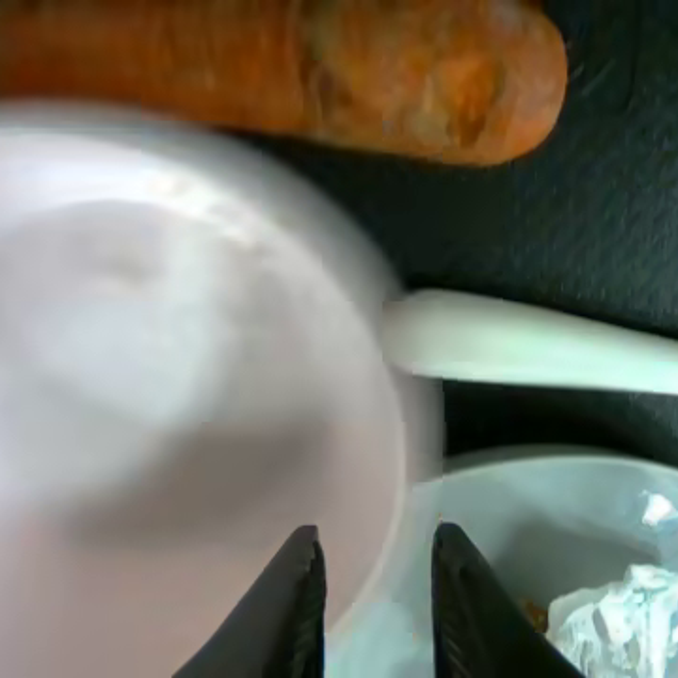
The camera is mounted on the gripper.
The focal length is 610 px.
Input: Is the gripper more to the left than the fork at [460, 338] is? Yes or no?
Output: yes
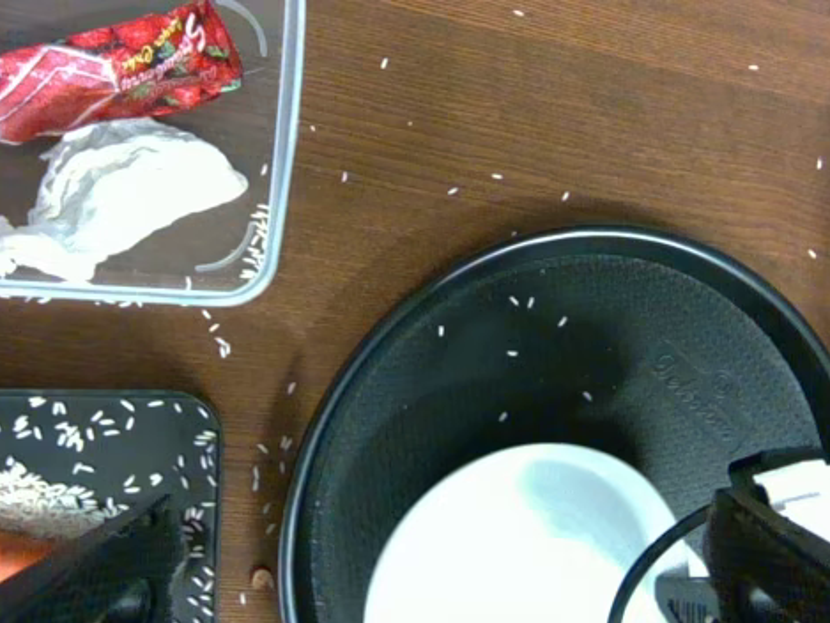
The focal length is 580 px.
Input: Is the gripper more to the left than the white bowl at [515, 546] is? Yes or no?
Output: yes
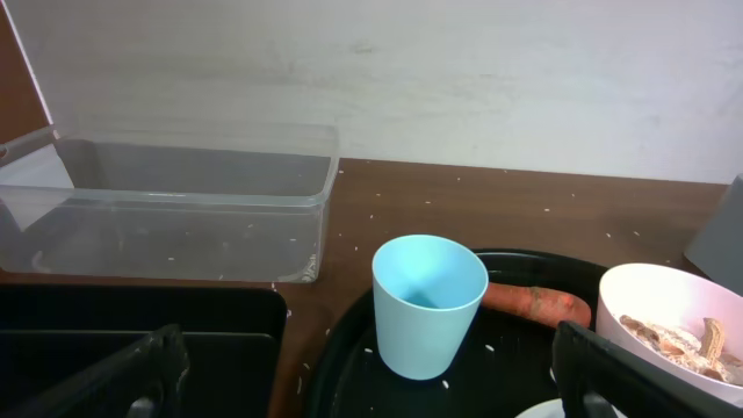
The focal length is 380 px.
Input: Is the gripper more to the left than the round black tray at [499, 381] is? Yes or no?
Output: yes
